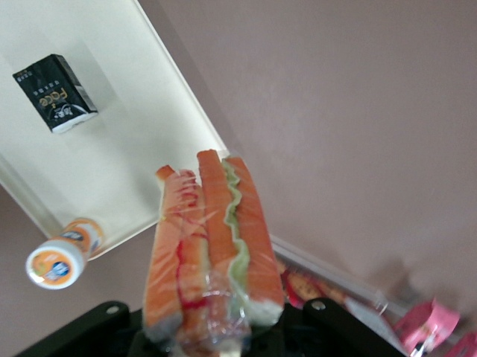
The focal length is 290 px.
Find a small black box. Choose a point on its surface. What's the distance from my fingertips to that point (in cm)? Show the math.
Where the fingertips would meet: at (223, 277), depth ≈ 15.5 cm
Small black box: at (57, 92), depth ≈ 31.6 cm
Forward = object depth - fingertip depth = 31.6 - 15.5 = 16.1 cm
Right of the fingertips ≈ -19.5 cm
Down from the fingertips ≈ -14.9 cm
Straight-line distance = √(forward² + right² + down²) = √(16.1² + (-19.5)² + (-14.9)²) = 29.4 cm
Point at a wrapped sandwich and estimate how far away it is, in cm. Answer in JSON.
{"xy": [212, 249], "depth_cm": 9.4}
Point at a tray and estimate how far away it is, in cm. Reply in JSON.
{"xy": [127, 172], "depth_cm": 38.0}
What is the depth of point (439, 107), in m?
0.40
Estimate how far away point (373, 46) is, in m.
0.37
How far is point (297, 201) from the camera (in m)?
0.42
